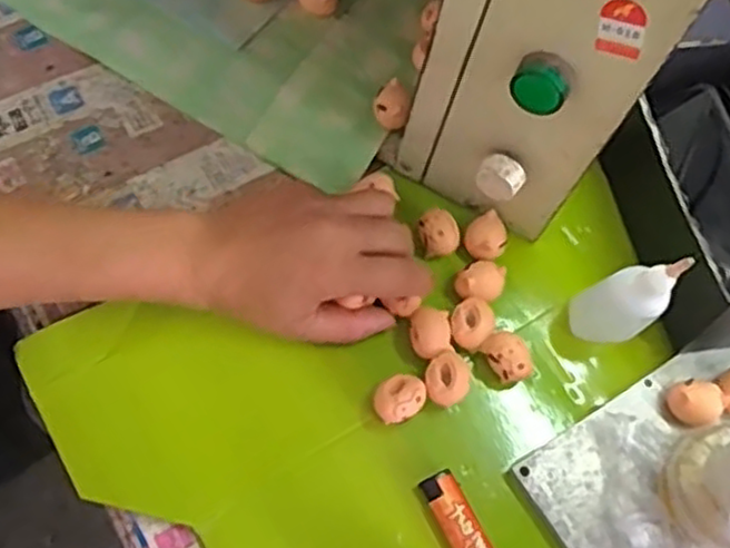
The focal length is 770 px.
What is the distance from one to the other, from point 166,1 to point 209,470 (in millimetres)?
334

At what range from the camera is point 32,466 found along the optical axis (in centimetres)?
107.5

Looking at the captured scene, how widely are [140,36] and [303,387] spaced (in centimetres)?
28.0

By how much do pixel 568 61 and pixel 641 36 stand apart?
0.126 ft

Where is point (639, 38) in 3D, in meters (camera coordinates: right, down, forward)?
(0.120, -0.103, 0.341)

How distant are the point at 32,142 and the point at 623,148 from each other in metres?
0.40

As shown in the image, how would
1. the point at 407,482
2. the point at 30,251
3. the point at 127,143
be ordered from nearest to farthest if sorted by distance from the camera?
the point at 30,251 < the point at 407,482 < the point at 127,143

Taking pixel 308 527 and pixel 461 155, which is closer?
pixel 308 527

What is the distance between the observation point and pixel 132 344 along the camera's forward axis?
442 mm

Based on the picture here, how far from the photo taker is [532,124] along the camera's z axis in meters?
0.42

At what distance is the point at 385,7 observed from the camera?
1.854 feet

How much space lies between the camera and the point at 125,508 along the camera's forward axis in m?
0.41

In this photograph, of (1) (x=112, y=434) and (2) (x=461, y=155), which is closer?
(1) (x=112, y=434)

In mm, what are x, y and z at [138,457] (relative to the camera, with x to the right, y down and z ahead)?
(-126, 102, 421)

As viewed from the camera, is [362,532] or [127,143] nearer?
[362,532]

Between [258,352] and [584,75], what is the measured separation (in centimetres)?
23.2

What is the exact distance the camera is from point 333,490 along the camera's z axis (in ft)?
1.40

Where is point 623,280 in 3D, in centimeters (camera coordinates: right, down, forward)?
(14.4, 0.3, 43.5)

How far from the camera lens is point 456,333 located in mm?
455

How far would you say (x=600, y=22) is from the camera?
343 millimetres

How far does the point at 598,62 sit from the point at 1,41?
1.347ft

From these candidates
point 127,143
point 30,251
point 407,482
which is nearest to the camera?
point 30,251

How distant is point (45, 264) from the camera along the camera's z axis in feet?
1.29
